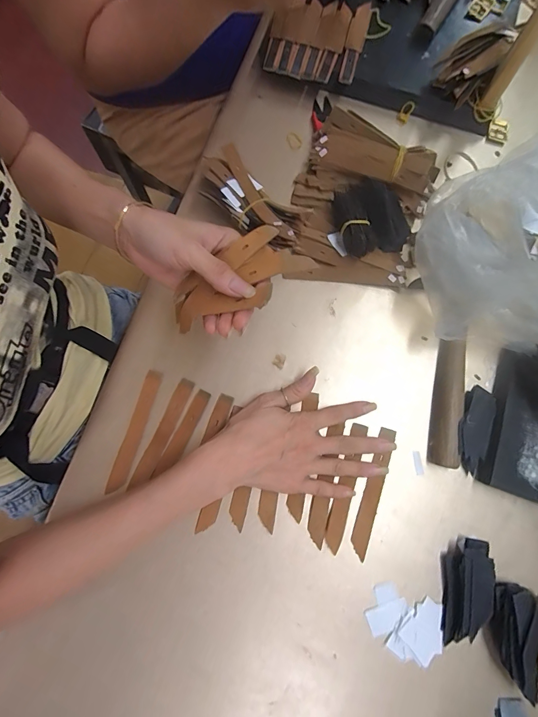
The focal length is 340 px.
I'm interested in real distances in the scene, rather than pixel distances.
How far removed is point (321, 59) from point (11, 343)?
0.47 meters

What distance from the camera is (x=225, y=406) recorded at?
35.9cm

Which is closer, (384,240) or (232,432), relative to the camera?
(232,432)

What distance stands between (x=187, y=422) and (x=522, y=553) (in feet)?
1.16

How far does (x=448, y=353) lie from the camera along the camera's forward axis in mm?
364

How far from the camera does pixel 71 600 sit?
303 mm

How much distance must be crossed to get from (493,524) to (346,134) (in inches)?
17.32

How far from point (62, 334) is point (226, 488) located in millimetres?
250

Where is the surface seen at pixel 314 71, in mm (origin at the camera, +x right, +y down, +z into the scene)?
(56, -352, 423)

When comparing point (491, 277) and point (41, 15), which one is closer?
point (491, 277)

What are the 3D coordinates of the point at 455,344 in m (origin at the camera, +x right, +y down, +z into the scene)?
(0.194, -0.014, 0.359)

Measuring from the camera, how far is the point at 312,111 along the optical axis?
1.402 ft

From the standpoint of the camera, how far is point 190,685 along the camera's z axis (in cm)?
31.1

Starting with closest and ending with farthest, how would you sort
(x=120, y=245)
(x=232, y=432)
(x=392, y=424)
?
1. (x=120, y=245)
2. (x=232, y=432)
3. (x=392, y=424)

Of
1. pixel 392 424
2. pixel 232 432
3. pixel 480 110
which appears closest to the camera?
pixel 232 432

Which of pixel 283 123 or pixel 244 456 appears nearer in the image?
pixel 244 456

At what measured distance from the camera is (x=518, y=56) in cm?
35.7

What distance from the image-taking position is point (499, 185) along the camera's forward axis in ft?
1.14

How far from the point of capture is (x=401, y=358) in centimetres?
37.4

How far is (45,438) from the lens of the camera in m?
0.37

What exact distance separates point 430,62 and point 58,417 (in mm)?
606

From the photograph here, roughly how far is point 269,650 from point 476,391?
0.32m

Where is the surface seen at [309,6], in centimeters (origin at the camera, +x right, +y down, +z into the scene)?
(5.1, -44.3, 43.3)
